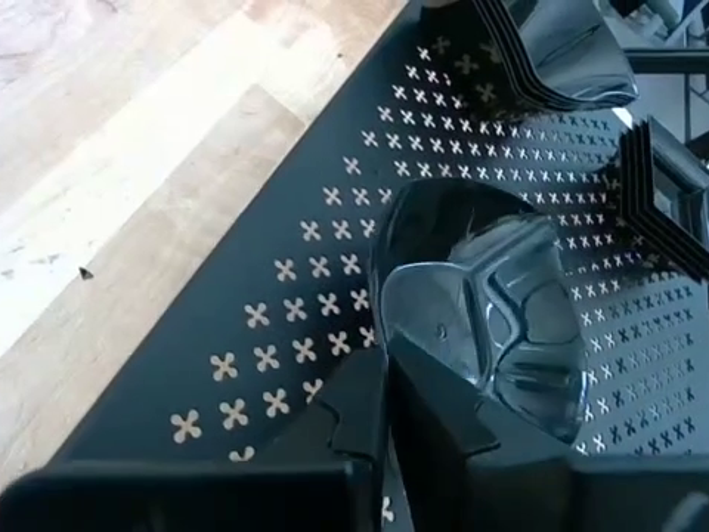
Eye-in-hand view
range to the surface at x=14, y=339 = 21 cm
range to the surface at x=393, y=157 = 17 cm
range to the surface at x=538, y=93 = 18 cm
